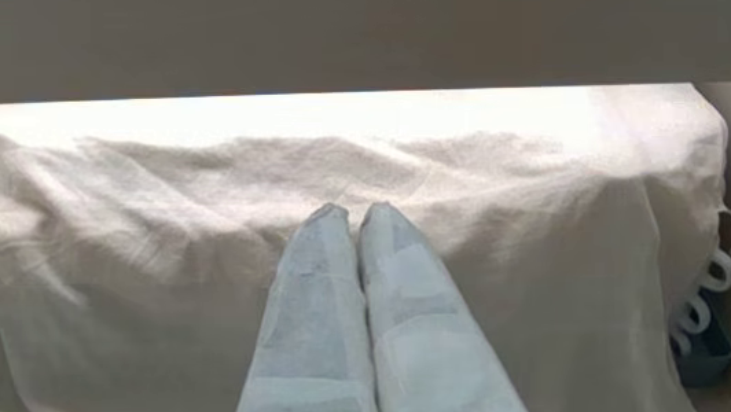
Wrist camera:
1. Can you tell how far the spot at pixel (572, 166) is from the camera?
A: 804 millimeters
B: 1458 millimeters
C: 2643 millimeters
A: 804 millimeters
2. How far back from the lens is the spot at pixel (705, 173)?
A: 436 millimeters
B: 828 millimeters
B: 828 millimeters
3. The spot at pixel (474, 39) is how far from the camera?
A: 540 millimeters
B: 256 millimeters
A: 540 millimeters
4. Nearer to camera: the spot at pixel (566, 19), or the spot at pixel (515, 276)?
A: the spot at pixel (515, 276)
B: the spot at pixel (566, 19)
B: the spot at pixel (566, 19)
